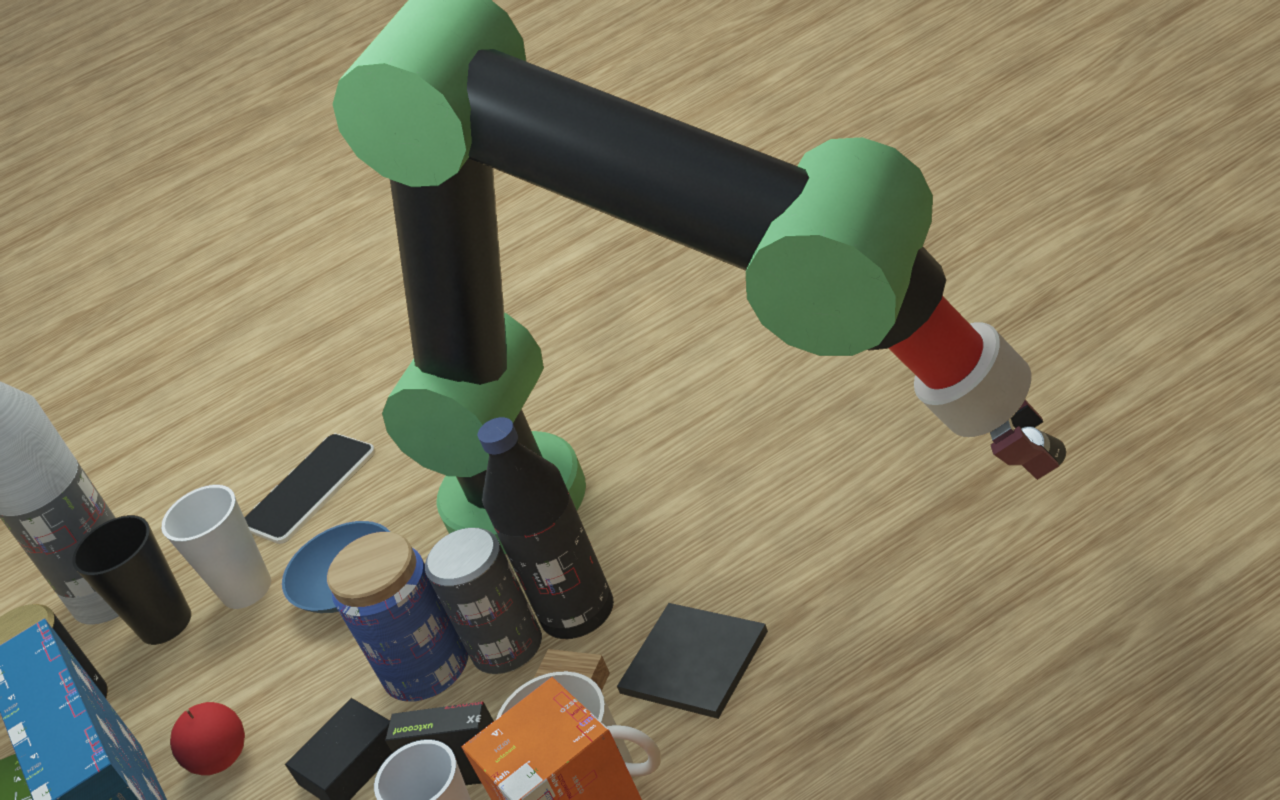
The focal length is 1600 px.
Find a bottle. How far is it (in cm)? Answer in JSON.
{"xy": [543, 535], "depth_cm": 132.2}
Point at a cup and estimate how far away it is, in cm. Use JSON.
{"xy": [220, 546], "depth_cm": 150.0}
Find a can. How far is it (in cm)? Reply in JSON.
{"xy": [483, 600], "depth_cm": 133.1}
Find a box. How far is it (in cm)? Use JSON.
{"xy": [342, 753], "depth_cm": 133.0}
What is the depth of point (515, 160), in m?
1.186
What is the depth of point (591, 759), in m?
1.015
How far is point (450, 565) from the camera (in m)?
1.330
